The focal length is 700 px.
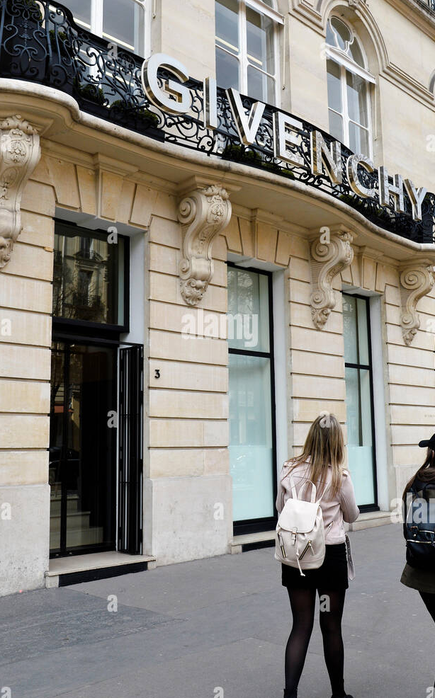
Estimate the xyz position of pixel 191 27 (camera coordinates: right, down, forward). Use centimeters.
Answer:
(-38, -477, 1043)

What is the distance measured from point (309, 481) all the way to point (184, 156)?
600cm

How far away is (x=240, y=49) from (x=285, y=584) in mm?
10018

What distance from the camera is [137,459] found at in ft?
29.7

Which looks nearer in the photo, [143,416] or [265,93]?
[143,416]

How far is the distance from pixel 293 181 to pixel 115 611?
654 cm

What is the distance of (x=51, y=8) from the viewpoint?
9.04 meters

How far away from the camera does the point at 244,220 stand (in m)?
10.8

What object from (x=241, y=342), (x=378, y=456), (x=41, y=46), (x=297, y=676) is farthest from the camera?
(x=378, y=456)

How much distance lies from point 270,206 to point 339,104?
4407 mm

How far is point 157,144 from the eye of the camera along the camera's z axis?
8839mm

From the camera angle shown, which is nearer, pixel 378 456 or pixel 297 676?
pixel 297 676

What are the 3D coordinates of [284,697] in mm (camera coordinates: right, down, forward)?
(385, 2008, 3968)

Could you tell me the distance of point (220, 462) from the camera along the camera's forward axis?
985 cm

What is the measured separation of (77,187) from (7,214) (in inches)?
51.2

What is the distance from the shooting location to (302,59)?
493 inches

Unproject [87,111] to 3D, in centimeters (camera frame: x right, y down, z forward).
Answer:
(-156, -284, 838)

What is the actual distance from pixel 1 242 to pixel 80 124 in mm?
1703

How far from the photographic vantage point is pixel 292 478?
4.24 metres

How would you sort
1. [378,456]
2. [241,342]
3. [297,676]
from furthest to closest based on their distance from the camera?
[378,456], [241,342], [297,676]

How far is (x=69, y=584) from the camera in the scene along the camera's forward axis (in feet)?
25.5

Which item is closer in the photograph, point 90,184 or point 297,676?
point 297,676

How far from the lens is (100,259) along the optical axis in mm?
9458
